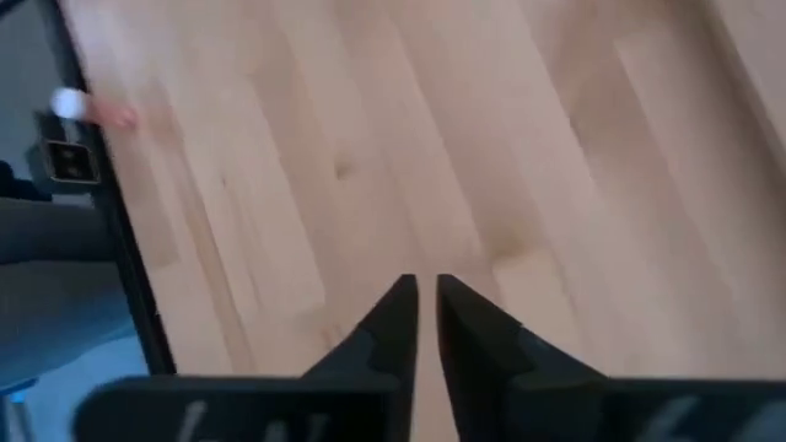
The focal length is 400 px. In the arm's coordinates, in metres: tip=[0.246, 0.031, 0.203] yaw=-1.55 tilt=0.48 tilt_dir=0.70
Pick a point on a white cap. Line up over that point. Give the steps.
White cap: at (69, 98)
Where the gripper would land: (489, 245)
Offset right in the picture ≈ -0.360 m
Offset up in the picture ≈ 0.128 m
Picture right, in the arm's axes = (cos(yaw), sin(yaw)) = (cos(-1.55), sin(-1.55)) = (0.021, -1.000)
Picture up, in the arm's axes = (-sin(yaw), cos(yaw)) = (1.000, 0.021)
Move = offset right × picture right + offset up × picture up = -0.360 × (0.021, -1.000) + 0.128 × (1.000, 0.021) = (0.120, 0.363) m
Target = tip + move = (0.246, 0.031) + (0.120, 0.363) = (0.366, 0.394) m
Distance to move = √(0.120² + 0.363²) = 0.382 m
Lined up already (within 0.02 m)? 0.382 ≥ 0.02, so no
